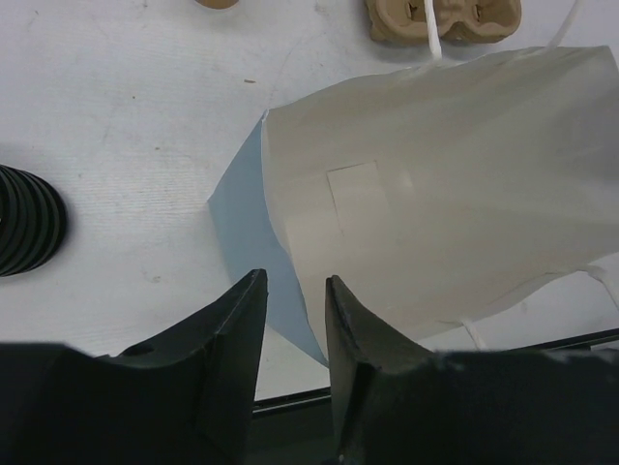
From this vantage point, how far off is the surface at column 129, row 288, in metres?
0.367 m
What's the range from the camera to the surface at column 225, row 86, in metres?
0.405 m
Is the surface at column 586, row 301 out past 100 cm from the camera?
nope
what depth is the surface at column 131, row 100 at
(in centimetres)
37.3 cm
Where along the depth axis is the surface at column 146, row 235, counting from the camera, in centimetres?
37.4 cm
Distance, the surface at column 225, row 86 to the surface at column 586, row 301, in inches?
23.9 in
